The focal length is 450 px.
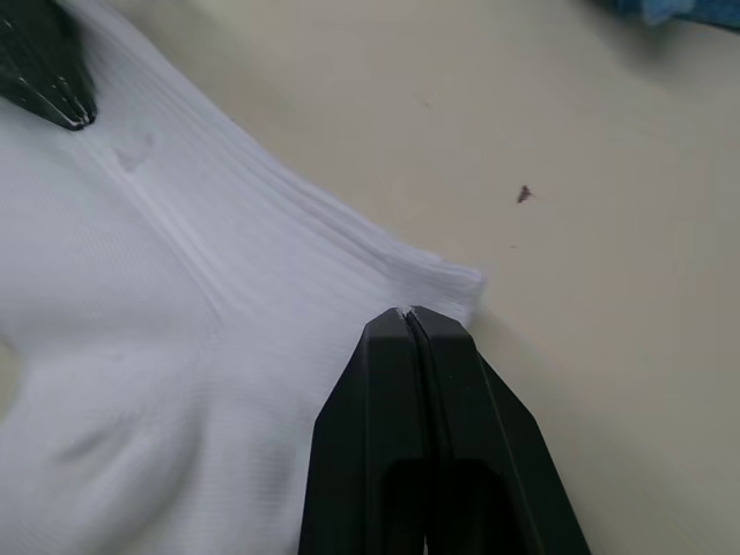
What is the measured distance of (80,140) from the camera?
0.141 meters

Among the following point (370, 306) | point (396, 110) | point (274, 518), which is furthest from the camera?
point (396, 110)

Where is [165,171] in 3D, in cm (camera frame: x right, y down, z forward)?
(-6.0, -3.0, 13.1)

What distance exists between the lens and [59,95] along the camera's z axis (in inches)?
5.45

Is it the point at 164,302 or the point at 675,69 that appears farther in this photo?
the point at 675,69

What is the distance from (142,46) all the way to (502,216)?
0.134 meters

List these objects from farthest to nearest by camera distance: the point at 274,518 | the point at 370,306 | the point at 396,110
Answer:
the point at 396,110 → the point at 370,306 → the point at 274,518

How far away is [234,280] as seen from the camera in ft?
0.361

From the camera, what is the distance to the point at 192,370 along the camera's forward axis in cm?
9.6

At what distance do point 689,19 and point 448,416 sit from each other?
182mm

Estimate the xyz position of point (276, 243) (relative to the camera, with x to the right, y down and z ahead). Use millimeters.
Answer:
(-24, -8, 114)

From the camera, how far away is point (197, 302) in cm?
10.7

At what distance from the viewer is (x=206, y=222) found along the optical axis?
0.394ft

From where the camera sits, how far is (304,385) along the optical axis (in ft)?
0.307

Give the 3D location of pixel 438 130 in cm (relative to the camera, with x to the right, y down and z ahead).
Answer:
(2.0, -4.3, 13.5)

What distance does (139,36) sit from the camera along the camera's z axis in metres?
0.156

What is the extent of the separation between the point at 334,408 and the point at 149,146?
111 mm

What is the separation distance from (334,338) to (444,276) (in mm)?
28

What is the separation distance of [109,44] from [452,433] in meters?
0.166

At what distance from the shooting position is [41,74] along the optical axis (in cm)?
13.6

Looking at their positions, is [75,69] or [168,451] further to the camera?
[75,69]

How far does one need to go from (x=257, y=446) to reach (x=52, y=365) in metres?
0.056

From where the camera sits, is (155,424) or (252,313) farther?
(252,313)
